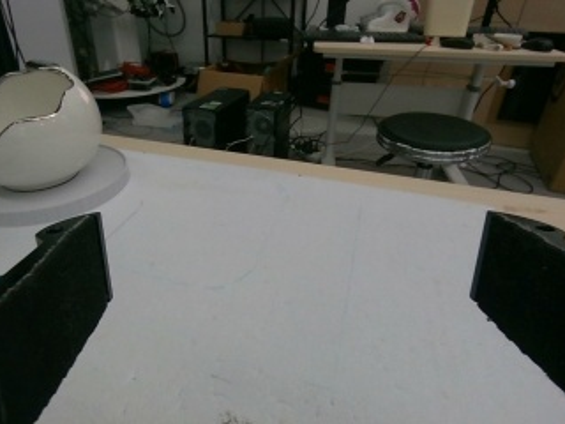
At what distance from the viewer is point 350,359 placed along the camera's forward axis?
0.751 feet

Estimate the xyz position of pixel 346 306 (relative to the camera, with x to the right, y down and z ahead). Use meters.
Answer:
(0.043, 0.064, 0.266)

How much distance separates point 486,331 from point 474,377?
0.136 ft

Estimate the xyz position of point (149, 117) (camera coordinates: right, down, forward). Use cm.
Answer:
(-96.2, -68.1, 268.8)

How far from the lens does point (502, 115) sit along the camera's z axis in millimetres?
2335

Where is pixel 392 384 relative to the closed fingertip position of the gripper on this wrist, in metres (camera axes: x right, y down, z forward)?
(0.062, 0.088, 0.104)

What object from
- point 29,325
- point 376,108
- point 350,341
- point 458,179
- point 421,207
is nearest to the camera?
point 29,325

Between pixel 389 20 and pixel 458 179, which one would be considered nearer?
pixel 389 20

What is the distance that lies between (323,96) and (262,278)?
2.63 meters

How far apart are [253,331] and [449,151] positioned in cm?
95.5

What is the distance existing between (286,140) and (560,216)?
162.9 centimetres

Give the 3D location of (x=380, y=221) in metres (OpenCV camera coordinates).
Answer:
(0.089, 0.009, 0.361)

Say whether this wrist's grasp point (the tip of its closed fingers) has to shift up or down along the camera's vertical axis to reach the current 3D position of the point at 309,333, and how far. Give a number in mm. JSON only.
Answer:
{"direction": "down", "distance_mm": 70}

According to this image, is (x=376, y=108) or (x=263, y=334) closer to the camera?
(x=263, y=334)

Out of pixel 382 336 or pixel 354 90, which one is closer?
pixel 382 336

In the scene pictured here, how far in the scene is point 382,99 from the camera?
8.000 feet

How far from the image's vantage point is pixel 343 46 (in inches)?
52.78

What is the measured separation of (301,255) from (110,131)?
2.47m

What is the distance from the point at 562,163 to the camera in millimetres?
1854

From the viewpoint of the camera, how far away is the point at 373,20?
58.50 inches

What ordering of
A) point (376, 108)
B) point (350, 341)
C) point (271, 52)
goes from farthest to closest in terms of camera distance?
point (271, 52) → point (376, 108) → point (350, 341)

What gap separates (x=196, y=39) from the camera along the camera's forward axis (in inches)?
121.89

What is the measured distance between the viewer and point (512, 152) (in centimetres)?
234.8

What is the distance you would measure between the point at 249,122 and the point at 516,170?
4.698ft

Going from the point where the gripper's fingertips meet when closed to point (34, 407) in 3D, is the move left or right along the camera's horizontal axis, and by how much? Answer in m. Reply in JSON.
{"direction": "left", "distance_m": 0.040}

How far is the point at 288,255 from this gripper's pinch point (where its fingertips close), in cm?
20.0

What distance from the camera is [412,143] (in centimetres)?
106.5
